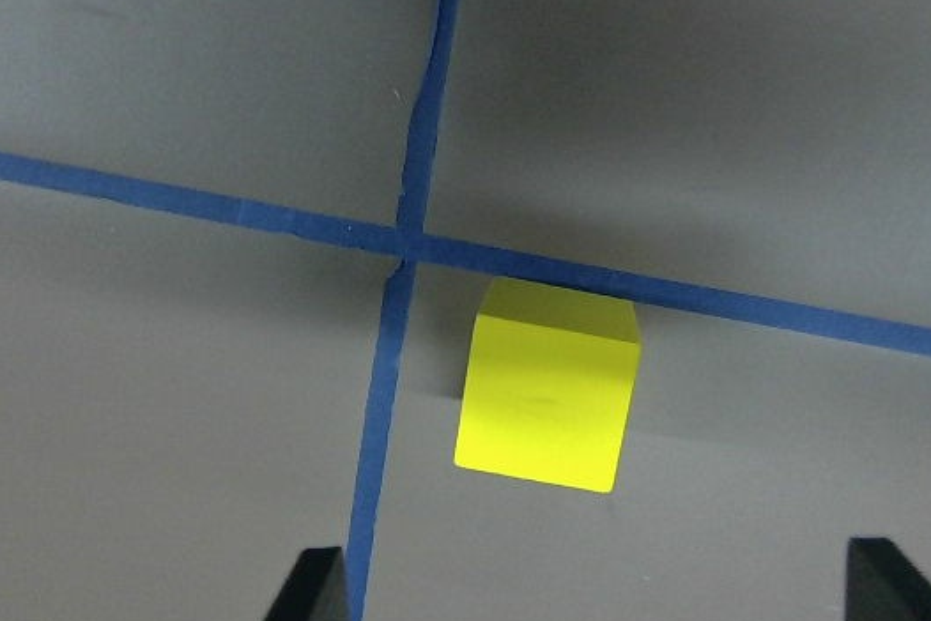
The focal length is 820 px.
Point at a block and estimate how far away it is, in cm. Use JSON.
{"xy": [547, 393], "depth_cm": 23.8}
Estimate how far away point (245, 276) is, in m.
0.29
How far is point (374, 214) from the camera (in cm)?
28.3
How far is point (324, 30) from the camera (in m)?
0.27
